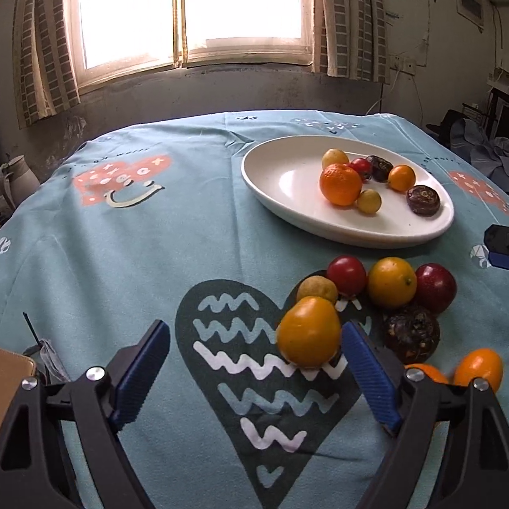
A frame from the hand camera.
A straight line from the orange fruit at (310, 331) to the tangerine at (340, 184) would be 17 cm long.
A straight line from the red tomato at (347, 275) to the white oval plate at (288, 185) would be 15 cm long.
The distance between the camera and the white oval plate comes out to 29 cm.
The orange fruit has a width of 4 cm.
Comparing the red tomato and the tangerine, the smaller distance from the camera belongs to the red tomato.
